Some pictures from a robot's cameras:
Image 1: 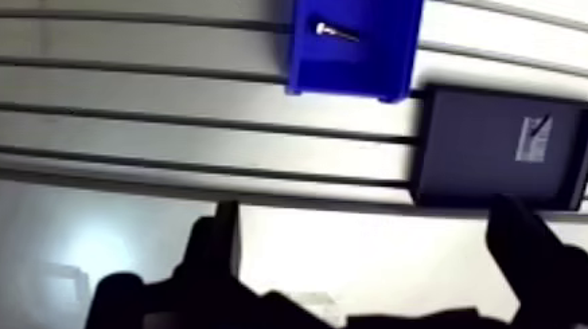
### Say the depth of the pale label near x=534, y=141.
Approximately 52.0 centimeters.

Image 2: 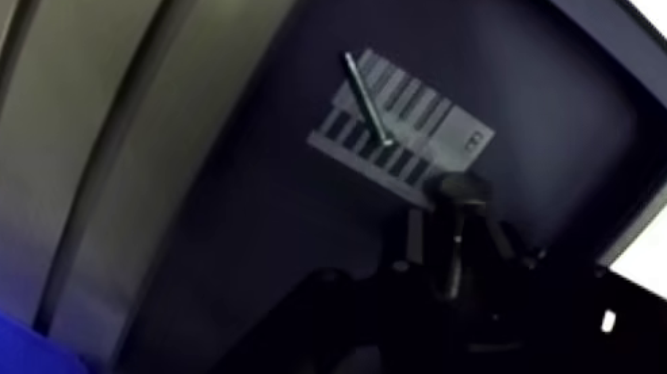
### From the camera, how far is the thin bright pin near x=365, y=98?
Around 15.3 centimeters.

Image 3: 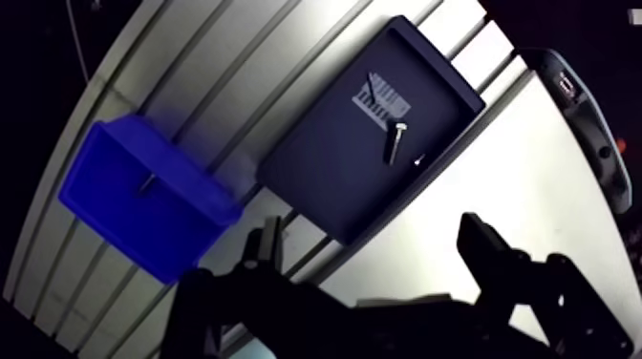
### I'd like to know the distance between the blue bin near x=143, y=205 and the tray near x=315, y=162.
Approximately 20.3 centimeters.

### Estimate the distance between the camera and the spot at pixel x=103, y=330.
Maybe 48.0 centimeters.

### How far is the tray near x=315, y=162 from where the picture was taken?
37.4 centimeters or so.

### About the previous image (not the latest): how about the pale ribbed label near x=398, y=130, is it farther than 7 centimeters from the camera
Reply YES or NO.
YES

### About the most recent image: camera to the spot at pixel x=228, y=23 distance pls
Depth: 32.7 centimeters.

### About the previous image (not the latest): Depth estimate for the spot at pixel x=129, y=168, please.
It's 17.4 centimeters away.

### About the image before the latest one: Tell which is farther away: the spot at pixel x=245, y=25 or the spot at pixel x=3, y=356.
I think the spot at pixel x=3, y=356.

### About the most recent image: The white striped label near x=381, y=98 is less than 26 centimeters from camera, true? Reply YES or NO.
NO

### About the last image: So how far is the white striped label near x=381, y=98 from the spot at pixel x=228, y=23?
Just about 16.7 centimeters.

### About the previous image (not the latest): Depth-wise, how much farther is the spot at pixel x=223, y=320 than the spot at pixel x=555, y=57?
Approximately 5.1 centimeters.

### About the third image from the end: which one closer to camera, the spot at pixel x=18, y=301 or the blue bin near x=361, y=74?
It's the blue bin near x=361, y=74.

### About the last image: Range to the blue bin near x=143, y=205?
Approximately 39.2 centimeters.

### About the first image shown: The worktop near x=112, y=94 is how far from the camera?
Roughly 48.4 centimeters.

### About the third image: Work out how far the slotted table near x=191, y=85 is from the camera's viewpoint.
It's roughly 34.9 centimeters from the lens.

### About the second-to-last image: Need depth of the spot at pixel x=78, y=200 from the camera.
It's about 18.4 centimeters away.

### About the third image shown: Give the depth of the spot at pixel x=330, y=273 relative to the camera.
41.9 centimeters, roughly.

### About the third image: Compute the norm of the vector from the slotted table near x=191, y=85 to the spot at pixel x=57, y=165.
Straight line: 21.1 centimeters.

